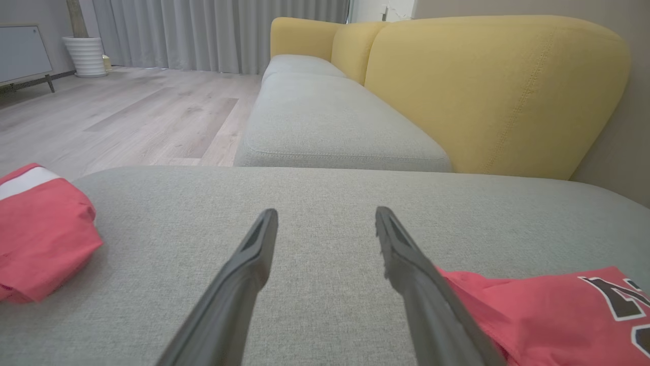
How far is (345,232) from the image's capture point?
0.918 ft

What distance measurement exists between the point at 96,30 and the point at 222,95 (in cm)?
217.6

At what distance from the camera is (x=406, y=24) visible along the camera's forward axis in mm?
1097

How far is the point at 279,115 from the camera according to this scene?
2.331 ft

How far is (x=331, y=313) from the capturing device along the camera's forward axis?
201 millimetres

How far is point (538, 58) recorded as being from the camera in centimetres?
50.1

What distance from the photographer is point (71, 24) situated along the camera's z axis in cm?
228.6

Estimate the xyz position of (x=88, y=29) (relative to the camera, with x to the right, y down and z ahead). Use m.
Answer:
(-2.738, -1.903, 2.661)

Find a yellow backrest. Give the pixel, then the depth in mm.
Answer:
[483, 91], 613 mm

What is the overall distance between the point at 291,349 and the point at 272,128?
0.545 meters

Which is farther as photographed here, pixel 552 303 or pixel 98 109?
pixel 98 109

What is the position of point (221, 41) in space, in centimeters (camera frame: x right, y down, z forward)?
(-135.0, -197.1, 314.0)

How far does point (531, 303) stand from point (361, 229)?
16.1 cm

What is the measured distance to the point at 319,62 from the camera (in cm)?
216.3

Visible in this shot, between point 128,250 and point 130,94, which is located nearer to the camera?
point 128,250

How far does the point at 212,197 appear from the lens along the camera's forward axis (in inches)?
12.64

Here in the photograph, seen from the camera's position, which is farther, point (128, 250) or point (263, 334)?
point (128, 250)

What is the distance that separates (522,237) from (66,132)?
200.0 cm
